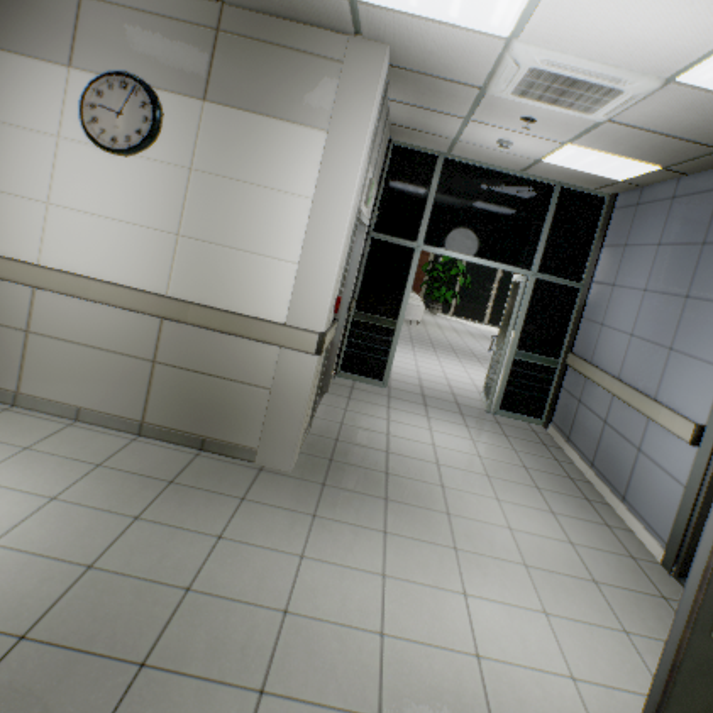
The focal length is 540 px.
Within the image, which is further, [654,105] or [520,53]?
[654,105]

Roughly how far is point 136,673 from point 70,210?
10.6ft

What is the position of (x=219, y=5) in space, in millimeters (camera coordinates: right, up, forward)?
(-973, 2516, 3776)

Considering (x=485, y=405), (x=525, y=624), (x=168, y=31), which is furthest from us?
(x=485, y=405)

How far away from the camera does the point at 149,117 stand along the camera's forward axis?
3.90 meters

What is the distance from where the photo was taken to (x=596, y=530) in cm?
460

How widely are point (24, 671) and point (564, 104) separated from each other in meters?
4.46

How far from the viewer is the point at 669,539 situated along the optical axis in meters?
4.19

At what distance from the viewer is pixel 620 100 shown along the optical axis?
348cm

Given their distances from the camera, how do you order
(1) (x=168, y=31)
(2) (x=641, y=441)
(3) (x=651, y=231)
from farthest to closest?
(3) (x=651, y=231), (2) (x=641, y=441), (1) (x=168, y=31)

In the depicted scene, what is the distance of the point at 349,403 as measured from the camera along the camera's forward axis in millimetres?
6527

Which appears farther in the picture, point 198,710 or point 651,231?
point 651,231

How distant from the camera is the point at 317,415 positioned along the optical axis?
231 inches

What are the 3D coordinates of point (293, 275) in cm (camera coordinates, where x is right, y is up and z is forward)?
(-46, 63, 412)

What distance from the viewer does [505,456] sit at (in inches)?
234

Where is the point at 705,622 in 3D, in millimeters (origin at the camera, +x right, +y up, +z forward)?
(1182, -891, 1826)

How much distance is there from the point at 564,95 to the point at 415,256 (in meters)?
3.67

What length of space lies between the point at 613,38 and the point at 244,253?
2.78 m

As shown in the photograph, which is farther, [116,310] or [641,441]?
[641,441]

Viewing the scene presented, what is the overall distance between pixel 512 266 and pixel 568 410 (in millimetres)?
2025

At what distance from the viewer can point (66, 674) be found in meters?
2.26

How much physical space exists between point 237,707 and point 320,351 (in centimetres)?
239

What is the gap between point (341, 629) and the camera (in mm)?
2818
